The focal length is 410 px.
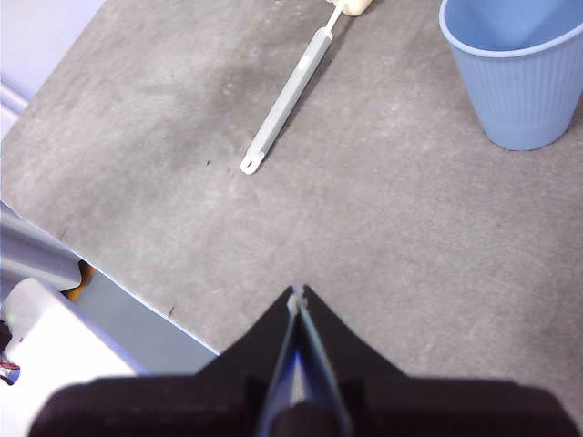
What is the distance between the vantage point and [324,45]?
40.4 cm

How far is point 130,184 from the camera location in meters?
0.474

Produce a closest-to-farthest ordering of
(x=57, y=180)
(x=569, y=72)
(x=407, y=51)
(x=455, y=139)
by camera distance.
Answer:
1. (x=569, y=72)
2. (x=455, y=139)
3. (x=407, y=51)
4. (x=57, y=180)

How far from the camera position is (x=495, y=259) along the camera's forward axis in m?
0.265

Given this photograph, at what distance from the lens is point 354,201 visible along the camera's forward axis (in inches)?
12.98

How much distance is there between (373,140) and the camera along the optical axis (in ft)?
1.139

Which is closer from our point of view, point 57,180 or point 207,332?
point 207,332

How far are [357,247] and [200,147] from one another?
0.743ft

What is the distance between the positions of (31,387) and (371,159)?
0.388 meters

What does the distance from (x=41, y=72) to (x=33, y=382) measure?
821mm

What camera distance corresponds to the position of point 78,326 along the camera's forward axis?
40.8 centimetres

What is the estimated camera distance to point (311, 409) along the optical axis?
60mm

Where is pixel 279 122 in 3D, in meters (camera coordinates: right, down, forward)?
(-0.019, -0.091, 0.392)

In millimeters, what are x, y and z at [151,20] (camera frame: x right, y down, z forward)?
(-225, -302, 633)

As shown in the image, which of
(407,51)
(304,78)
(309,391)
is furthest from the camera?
(304,78)

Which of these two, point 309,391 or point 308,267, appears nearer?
point 309,391

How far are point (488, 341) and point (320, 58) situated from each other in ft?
0.975

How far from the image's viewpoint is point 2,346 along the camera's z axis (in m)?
0.430

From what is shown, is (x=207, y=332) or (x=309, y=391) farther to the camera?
(x=207, y=332)

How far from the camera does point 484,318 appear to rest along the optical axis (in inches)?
9.96

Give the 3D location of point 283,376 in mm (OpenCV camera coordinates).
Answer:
(-3, 33, 85)

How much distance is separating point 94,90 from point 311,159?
1.399ft

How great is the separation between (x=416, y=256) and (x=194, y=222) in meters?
0.217
